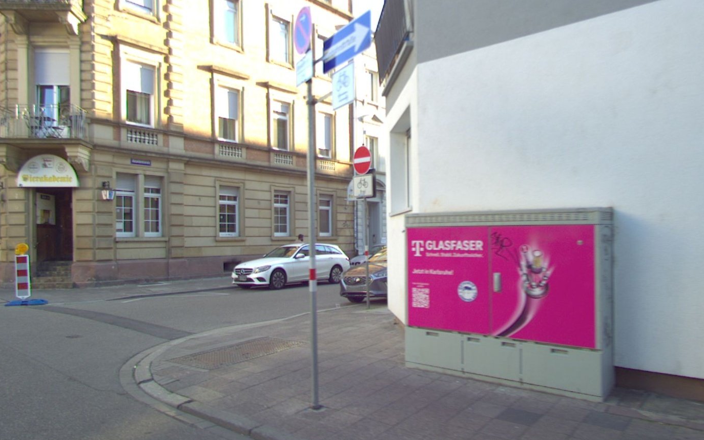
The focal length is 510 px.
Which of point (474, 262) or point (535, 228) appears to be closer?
point (535, 228)

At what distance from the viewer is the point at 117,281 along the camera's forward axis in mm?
16614

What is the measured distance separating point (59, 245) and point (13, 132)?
3.92 meters

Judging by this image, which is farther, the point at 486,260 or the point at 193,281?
the point at 193,281

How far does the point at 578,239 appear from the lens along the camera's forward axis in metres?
4.48

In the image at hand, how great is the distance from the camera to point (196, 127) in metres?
19.4

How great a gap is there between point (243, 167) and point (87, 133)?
6048mm

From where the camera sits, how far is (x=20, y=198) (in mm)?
15994

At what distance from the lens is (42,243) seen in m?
16.9

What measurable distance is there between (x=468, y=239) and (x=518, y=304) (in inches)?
30.3

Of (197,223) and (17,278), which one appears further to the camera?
(197,223)

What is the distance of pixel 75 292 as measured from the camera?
15423mm

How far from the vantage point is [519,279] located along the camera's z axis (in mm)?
4790

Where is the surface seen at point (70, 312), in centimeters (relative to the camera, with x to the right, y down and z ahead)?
(-622, 198, 1117)

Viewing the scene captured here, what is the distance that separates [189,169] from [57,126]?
450cm

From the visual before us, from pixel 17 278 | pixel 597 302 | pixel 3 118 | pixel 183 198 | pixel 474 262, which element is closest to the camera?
pixel 597 302

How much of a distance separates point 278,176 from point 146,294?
8.83 m

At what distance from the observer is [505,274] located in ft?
16.0

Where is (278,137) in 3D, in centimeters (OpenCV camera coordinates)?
(-329, -362, 2316)

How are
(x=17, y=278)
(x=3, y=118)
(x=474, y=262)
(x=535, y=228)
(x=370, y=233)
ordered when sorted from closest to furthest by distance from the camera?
(x=535, y=228) → (x=474, y=262) → (x=17, y=278) → (x=3, y=118) → (x=370, y=233)

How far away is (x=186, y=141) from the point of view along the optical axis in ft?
62.5

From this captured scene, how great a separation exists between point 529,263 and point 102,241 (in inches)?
598

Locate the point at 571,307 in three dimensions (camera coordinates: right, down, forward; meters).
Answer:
(1.92, 0.74, 4.49)
